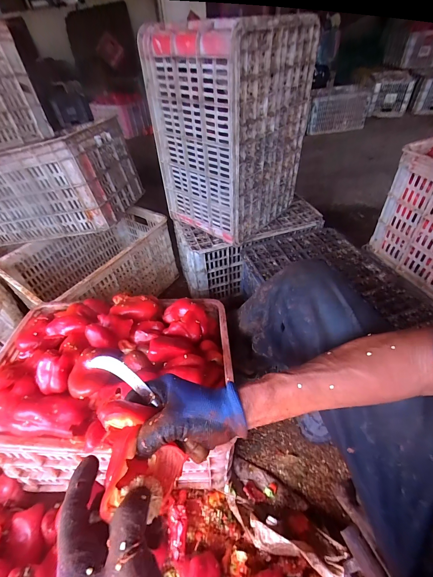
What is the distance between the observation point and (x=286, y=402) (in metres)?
0.32

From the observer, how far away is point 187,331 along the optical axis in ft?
1.95

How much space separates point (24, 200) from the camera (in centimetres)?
86.4

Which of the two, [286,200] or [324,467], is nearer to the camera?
[324,467]

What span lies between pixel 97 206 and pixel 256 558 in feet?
3.19

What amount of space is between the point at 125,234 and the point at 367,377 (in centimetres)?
123.3

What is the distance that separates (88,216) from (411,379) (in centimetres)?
91.4

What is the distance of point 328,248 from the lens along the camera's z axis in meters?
0.83

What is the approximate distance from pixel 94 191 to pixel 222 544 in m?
0.95

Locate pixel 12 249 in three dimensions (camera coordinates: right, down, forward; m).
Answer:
(-0.778, -0.148, 1.023)

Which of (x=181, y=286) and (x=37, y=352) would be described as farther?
(x=181, y=286)

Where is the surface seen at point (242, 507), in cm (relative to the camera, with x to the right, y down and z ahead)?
(5.8, 49.4, 60.5)

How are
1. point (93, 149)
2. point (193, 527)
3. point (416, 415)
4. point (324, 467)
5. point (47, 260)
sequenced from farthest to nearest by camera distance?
point (47, 260), point (93, 149), point (324, 467), point (193, 527), point (416, 415)

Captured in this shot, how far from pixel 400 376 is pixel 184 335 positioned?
15.61 inches

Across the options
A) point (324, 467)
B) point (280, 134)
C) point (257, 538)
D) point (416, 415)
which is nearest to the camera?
point (416, 415)

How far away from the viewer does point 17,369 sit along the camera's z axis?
20.94 inches

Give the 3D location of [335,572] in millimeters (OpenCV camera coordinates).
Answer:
(228, 544, 515)

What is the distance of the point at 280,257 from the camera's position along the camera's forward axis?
32.13 inches

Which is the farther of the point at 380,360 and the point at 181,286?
the point at 181,286

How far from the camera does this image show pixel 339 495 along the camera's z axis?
18.64 inches

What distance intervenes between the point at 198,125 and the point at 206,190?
0.543 feet

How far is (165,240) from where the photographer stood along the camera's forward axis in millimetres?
1079

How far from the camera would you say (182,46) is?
1.919 ft
